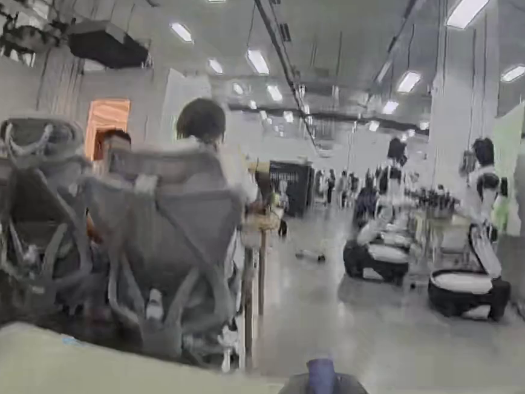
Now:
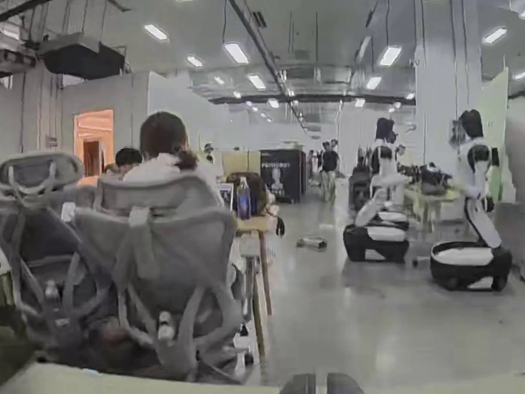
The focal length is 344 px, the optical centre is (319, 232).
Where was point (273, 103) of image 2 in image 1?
[288, 117]
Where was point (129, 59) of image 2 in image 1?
[151, 54]
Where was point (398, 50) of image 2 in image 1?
[418, 77]
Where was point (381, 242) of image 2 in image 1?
[381, 262]
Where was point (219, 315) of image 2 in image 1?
[211, 303]
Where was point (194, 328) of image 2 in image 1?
[183, 313]
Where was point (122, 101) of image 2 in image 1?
[140, 95]
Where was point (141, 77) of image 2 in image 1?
[162, 73]
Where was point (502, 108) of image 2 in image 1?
[515, 141]
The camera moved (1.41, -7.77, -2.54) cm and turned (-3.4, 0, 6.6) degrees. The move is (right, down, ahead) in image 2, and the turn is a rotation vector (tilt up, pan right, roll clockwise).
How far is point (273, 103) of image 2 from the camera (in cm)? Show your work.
In image 1: (288, 117)
Lens distortion: too large to triangulate
Depth by eye ~ 750.3 cm
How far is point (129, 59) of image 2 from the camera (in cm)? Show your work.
In image 1: (151, 54)
Lens distortion: too large to triangulate
Depth by eye ~ 594.6 cm
